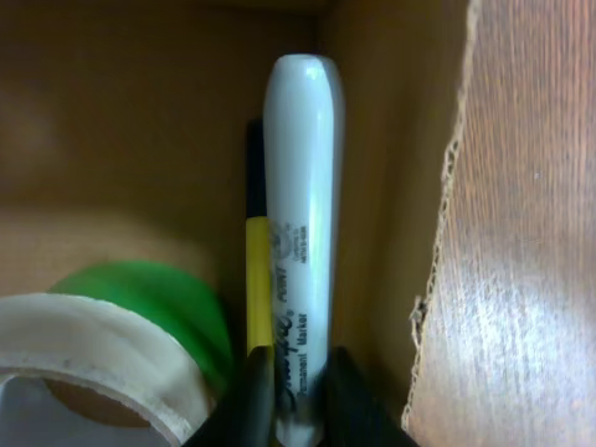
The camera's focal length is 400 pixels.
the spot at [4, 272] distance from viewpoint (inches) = 6.0
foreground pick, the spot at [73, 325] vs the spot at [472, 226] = spot at [73, 325]
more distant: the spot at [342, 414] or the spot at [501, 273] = spot at [501, 273]
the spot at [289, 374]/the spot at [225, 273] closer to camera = spot at [289, 374]
